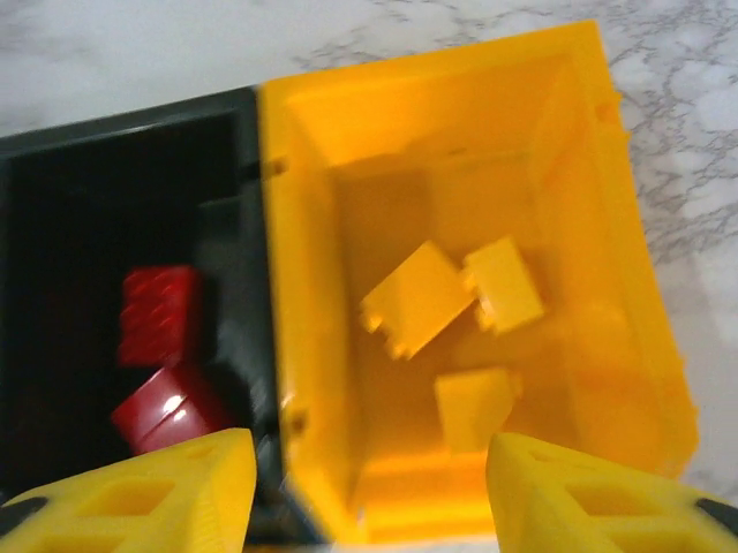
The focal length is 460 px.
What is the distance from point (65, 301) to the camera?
202 millimetres

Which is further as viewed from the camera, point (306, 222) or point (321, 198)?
point (321, 198)

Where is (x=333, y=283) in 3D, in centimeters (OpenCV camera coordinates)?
(-1.5, 0.2, 19.5)

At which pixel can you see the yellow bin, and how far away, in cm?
(302, 346), 15.1 cm

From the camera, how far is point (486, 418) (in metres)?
0.18

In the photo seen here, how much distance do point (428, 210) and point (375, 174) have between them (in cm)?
3.3

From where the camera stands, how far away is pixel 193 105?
17.2 centimetres

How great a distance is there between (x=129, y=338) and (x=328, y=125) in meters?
0.14

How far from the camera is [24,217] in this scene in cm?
18.8

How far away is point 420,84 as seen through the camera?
0.539 feet

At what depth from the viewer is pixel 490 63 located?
0.16 m

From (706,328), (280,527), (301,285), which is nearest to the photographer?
(301,285)

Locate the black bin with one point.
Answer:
[236, 288]

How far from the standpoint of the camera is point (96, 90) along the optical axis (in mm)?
279

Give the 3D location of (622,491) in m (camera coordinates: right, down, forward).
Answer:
(0.039, 0.033, 0.069)

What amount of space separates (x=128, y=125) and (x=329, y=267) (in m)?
0.10

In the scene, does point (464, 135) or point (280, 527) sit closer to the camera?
point (280, 527)

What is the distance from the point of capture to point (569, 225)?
18.1 centimetres

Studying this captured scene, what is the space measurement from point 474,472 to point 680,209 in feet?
0.51
